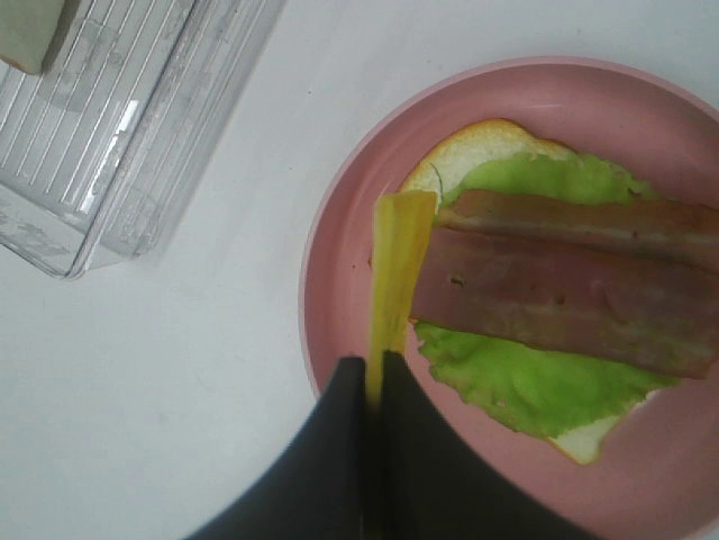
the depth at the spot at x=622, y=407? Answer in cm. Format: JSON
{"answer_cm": 22.9}
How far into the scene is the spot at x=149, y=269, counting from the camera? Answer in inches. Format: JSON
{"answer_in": 11.9}
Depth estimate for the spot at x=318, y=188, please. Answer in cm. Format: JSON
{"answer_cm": 28.4}
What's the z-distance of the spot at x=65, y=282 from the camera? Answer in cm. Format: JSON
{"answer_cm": 31.4}
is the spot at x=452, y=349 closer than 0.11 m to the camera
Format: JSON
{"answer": false}
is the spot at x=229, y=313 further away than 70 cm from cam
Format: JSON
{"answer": false}
